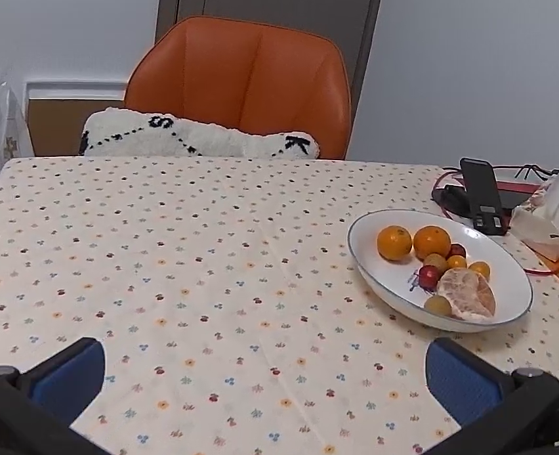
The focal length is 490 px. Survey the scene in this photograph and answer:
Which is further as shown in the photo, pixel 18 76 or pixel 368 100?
pixel 368 100

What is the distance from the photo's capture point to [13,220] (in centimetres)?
47.4

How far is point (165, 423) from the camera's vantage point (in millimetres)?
306

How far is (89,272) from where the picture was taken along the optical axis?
42.9cm

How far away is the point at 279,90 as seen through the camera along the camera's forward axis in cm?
99.5

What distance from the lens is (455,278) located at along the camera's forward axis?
1.563 ft

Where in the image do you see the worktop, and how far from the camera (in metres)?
(168, 260), 0.467 metres

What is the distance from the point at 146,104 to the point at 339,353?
0.746m

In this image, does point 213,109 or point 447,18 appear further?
point 447,18

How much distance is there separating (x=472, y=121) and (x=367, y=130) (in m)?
0.651

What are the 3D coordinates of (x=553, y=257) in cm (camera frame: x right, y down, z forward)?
(38.4, 4.2, 60.7)

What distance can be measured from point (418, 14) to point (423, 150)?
509 mm

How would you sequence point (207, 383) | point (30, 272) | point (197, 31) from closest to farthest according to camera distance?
1. point (207, 383)
2. point (30, 272)
3. point (197, 31)

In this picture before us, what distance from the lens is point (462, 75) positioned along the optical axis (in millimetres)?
1439

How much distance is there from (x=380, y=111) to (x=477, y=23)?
0.633m

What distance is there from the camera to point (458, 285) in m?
0.465

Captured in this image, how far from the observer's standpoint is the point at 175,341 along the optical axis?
378mm

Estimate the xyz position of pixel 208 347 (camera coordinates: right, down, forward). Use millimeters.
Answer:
(-56, 96, 379)
